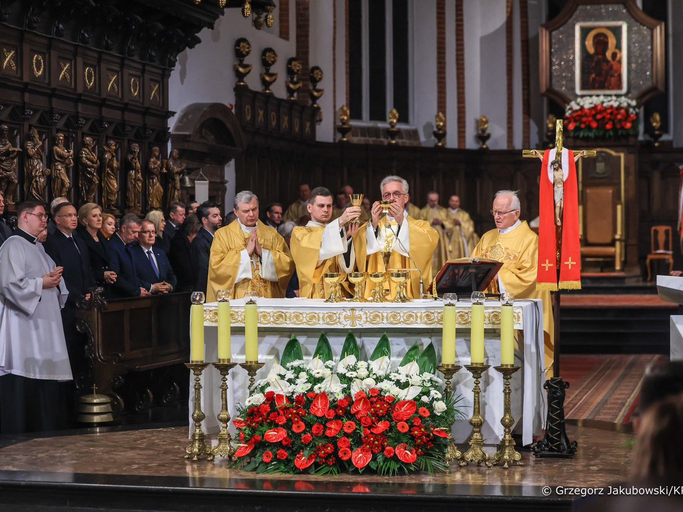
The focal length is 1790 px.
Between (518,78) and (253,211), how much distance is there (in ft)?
76.6

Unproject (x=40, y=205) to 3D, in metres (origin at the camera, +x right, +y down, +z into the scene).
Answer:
(-2.08, -0.35, 12.37)

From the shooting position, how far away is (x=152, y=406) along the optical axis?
14.9 meters

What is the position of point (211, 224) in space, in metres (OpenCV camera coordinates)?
(-1.17, -0.28, 16.16)

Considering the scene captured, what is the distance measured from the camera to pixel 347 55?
3200 cm

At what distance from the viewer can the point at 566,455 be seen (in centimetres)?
980

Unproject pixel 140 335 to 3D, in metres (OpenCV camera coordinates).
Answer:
(-1.62, 0.64, 14.45)

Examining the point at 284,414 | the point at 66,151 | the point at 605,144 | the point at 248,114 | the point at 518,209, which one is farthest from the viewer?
the point at 605,144

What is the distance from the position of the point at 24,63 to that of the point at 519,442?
773 centimetres

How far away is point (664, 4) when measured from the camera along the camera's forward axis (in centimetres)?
3438

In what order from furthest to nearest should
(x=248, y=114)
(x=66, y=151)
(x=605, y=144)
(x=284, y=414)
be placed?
1. (x=605, y=144)
2. (x=248, y=114)
3. (x=66, y=151)
4. (x=284, y=414)

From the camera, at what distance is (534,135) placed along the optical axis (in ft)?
113

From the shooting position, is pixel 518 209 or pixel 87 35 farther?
pixel 87 35

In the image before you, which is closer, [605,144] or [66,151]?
[66,151]

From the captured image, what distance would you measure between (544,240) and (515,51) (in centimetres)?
2468

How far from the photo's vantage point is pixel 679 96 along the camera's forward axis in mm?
34128

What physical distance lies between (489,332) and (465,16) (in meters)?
25.2

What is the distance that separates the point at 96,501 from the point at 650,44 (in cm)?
2529

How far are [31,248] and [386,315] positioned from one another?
362 centimetres

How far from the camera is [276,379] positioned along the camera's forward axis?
9.53 m

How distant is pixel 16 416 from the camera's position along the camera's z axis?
1221cm

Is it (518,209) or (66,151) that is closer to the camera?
(518,209)

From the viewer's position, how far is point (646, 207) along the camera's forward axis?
33013 mm
